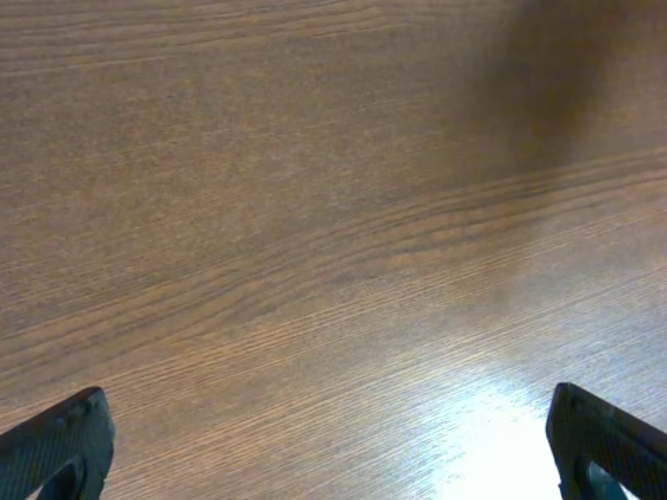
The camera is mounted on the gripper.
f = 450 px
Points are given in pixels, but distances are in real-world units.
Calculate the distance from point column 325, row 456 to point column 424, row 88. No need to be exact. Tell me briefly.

Just about 26 cm.

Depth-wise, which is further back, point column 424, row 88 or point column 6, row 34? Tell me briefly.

Probably point column 424, row 88.

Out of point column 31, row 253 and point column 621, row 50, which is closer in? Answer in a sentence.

It's point column 31, row 253.

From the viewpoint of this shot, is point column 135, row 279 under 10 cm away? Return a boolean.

false

